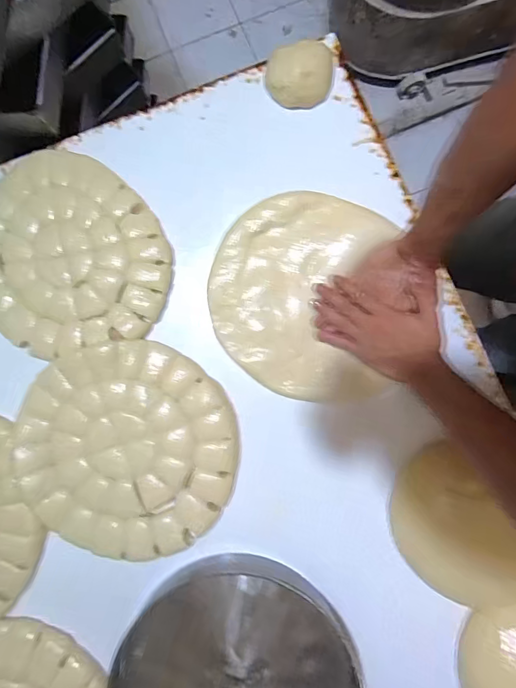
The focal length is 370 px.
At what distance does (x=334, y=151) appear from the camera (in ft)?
1.876

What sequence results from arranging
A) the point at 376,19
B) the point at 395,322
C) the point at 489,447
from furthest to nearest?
the point at 376,19 → the point at 395,322 → the point at 489,447

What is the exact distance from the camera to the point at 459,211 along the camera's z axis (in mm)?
389

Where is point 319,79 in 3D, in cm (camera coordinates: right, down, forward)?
(9.3, -40.4, 54.0)

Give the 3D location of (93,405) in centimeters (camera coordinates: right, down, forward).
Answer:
(-23.3, 8.5, 53.3)

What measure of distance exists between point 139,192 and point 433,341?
472 millimetres

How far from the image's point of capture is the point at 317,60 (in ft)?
1.787

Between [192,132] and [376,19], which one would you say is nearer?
[192,132]

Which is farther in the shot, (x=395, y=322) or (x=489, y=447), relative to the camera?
(x=395, y=322)

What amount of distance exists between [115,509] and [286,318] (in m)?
0.356

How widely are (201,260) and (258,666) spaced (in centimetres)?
57.3

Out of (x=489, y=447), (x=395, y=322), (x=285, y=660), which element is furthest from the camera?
(x=285, y=660)

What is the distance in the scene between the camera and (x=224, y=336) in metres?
0.535

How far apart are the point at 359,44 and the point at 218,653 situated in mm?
1623

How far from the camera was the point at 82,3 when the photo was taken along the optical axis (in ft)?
1.626

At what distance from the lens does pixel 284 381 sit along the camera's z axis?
536mm

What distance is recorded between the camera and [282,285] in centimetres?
53.7

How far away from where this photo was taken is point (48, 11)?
481 mm

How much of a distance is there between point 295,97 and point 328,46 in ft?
0.345

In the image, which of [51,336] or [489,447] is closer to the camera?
[489,447]

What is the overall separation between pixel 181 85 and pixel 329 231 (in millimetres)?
1408

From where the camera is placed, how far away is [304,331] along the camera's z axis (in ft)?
1.759

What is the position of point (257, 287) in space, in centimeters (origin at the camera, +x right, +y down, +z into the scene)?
(-0.1, -8.4, 53.7)
